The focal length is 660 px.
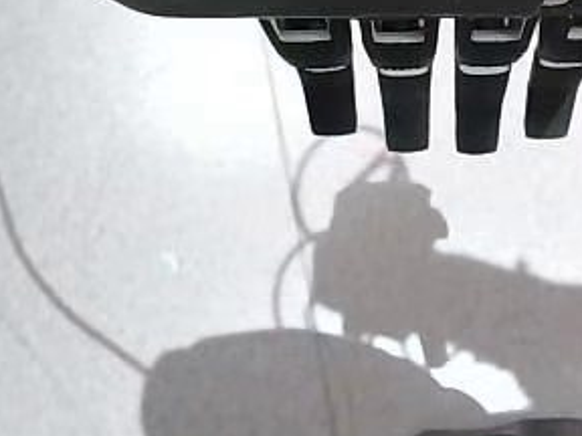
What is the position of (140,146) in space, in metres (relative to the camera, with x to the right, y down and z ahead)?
(-0.106, -0.054, 0.522)

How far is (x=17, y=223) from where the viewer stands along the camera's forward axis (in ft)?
1.714

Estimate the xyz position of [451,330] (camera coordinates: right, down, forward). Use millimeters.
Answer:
(116, 82, 470)

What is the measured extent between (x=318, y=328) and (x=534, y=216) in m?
0.181

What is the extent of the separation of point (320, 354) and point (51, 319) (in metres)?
0.185

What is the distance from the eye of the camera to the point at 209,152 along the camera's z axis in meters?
0.516

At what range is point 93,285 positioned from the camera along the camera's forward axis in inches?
20.02

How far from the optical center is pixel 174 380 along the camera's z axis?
19.30 inches

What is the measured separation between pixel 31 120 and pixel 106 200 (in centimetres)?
8.2

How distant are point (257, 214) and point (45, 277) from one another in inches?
5.85

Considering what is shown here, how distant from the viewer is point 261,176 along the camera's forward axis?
50.8 centimetres

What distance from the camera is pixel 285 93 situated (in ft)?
1.692

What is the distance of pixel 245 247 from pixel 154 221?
67 millimetres

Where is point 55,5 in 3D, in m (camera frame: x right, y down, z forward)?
(-0.172, -0.162, 0.547)

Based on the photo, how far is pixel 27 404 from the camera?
0.501 meters

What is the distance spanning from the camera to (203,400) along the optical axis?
48.5 centimetres

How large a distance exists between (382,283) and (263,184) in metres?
0.115

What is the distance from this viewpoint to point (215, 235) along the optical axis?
50.4cm
